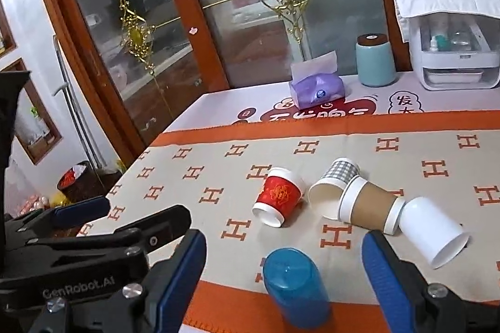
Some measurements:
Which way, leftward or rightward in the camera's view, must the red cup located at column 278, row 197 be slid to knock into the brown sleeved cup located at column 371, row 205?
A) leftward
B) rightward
B
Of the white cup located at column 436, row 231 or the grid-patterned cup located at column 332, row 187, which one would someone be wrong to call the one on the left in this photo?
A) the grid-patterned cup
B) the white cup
B
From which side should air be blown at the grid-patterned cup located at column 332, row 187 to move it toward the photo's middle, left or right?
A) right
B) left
A
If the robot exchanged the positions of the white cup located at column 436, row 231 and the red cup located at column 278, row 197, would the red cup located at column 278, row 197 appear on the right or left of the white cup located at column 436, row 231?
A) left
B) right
B
